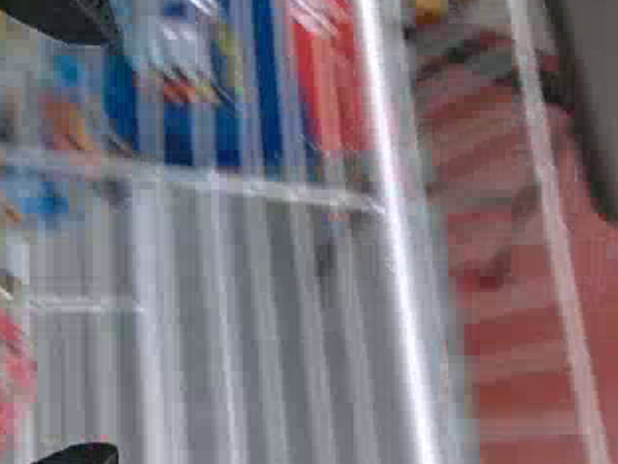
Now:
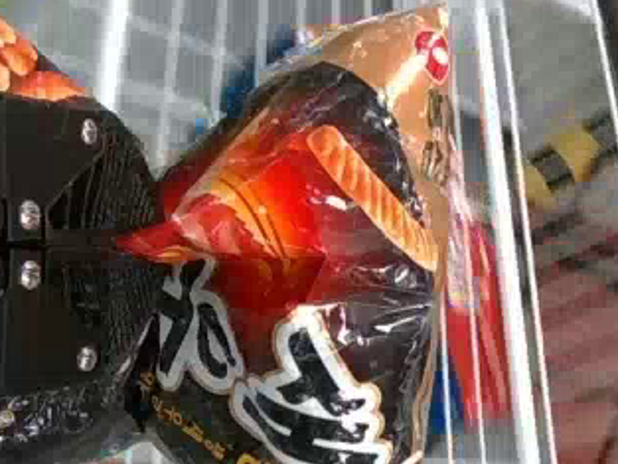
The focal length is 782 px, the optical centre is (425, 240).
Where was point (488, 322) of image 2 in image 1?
[343, 51]
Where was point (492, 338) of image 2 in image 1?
[348, 71]
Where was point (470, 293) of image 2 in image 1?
[322, 12]
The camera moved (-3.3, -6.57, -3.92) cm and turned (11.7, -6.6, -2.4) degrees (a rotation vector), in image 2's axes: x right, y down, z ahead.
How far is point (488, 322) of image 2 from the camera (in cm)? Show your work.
Match in image 1: (343, 51)
Lens distortion: small
Without the rotation = (343, 51) rotated by (-11.7, 6.6, 2.4) degrees = (439, 214)
Disparity in y = 214 - 322 = -108 px
Pixels from centre = 214 - 240 = -26 px
Depth = (focal length * move down - pixels from centre * move ahead) / disparity = (782 * (-6.57) - (-26) * (-3.92)) / (-108) = (-5137.74 - 101.92) / (-108) = -5239.66 / (-108) = 48.5 cm
